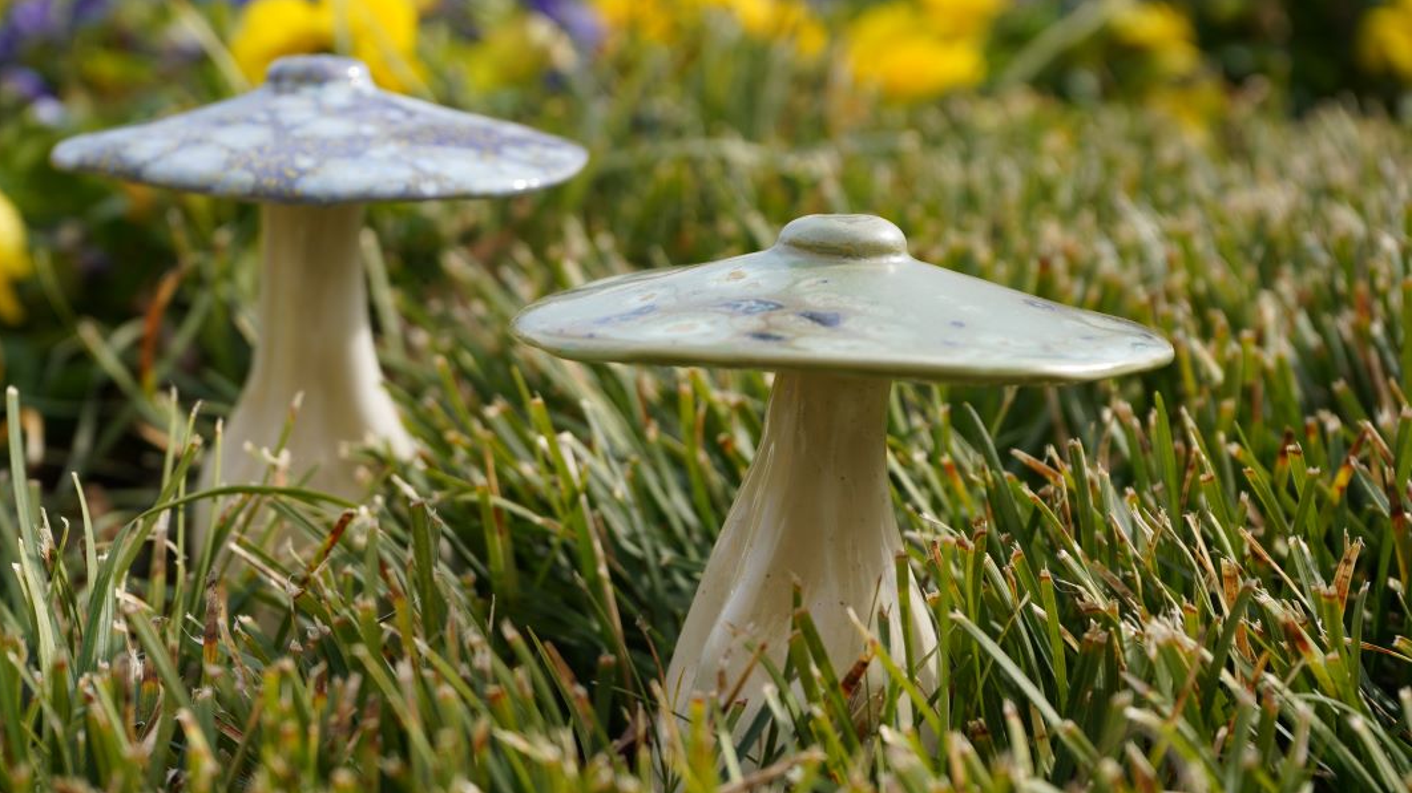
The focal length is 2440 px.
What depth would a depth sensor at the camera report for the mushroom stem at [807, 549], in cm?
About 48.4 cm.
I need the actual distance from the mushroom cap at [839, 316] to the ceramic mushroom at [824, 416], not the on-screen one. Use cm.
About 4.2 cm.
How long would a straight line from the mushroom stem at [807, 549] to the spot at [814, 239] be, in cm?
About 6.2 cm.
If you measured from the camera, would the spot at [1186, 520] or the mushroom cap at [839, 316] be closer?
The mushroom cap at [839, 316].
What's the distance from my viewpoint to the ceramic mushroom at [824, 416], in cm?
About 48.0 cm.
Report the depth value at the spot at [871, 520]. Use cm.
About 48.9 cm.
is the spot at [859, 566] closer than 21 cm to the camera
True or false?
False.
distance from the spot at [1186, 520] to the spot at [871, 520], in cm?
About 8.2 cm.
